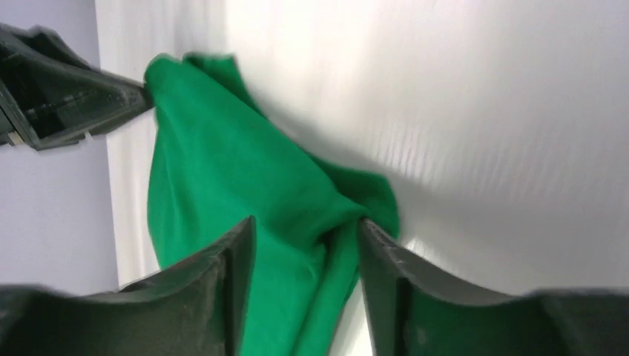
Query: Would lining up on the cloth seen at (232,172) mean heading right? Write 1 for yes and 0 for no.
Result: 0
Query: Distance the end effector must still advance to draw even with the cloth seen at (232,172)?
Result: Looks like 49 mm.
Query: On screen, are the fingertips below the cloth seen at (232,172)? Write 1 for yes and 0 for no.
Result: 1.
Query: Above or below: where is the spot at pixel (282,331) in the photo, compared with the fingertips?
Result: In the photo, the spot at pixel (282,331) is below the fingertips.
